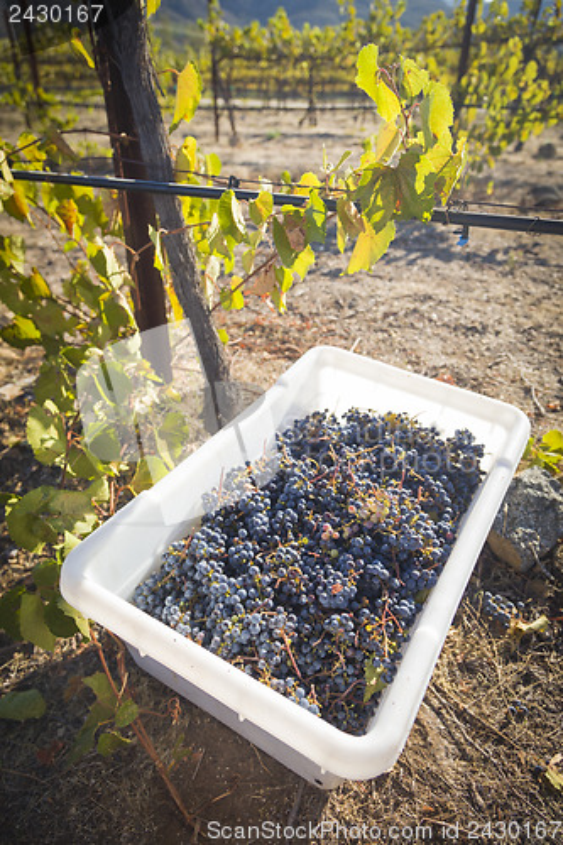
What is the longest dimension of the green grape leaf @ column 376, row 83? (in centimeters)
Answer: About 8.4 centimeters, I think.
